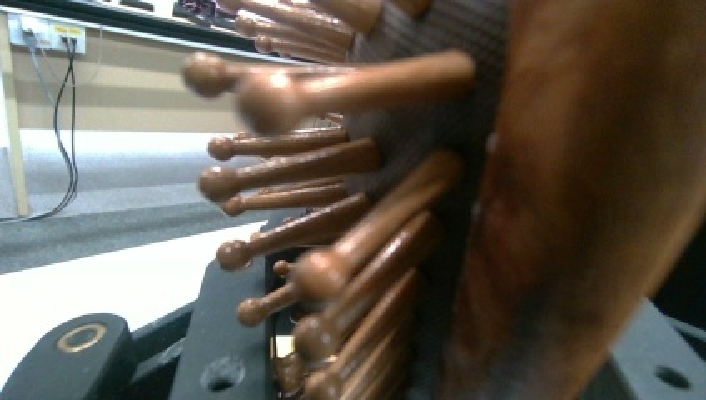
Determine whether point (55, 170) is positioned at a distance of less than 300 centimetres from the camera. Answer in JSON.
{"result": true}
